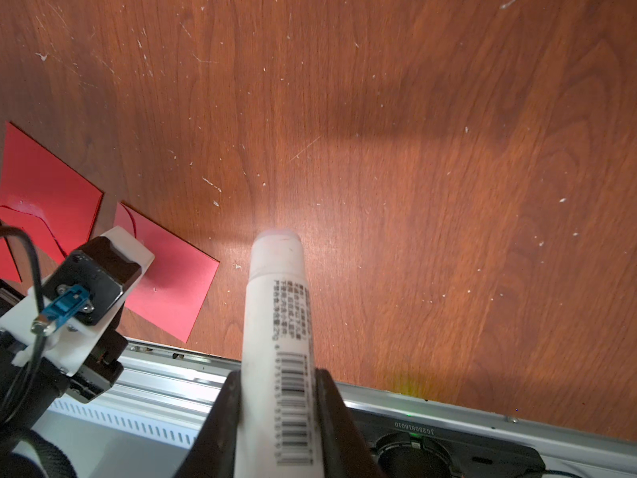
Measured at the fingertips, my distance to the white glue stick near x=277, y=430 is 30 mm.
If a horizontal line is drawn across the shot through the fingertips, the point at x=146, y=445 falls below it.
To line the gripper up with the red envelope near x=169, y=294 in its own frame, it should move 114 mm to the left and 81 mm down.
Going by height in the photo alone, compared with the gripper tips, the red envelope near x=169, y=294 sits higher.
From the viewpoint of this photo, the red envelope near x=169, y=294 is 267 mm away.
